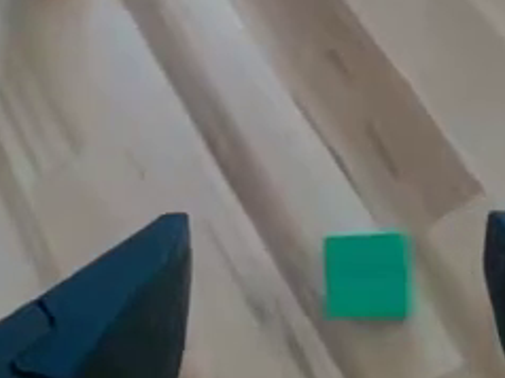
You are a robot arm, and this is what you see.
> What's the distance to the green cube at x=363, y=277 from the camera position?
25.1 centimeters
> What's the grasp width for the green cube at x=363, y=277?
3.2 centimeters
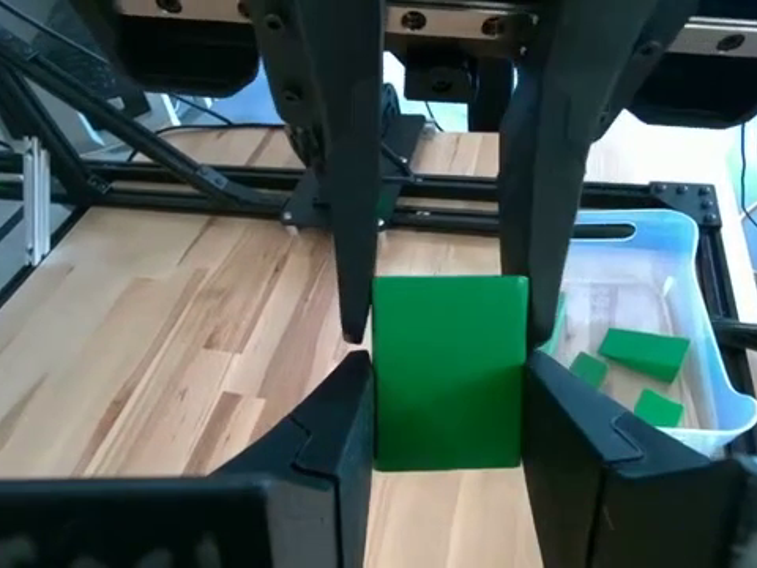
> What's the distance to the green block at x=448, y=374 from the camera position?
9.7 centimeters
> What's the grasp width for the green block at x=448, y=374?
2.8 centimeters
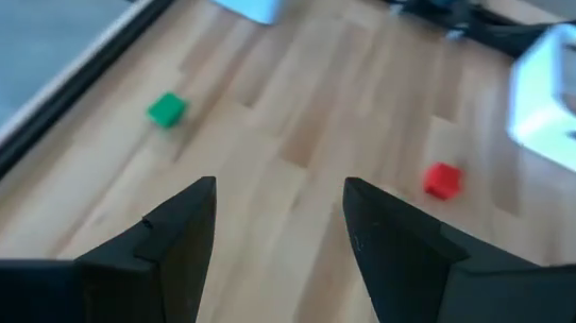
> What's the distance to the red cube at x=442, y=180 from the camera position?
39.9 centimeters
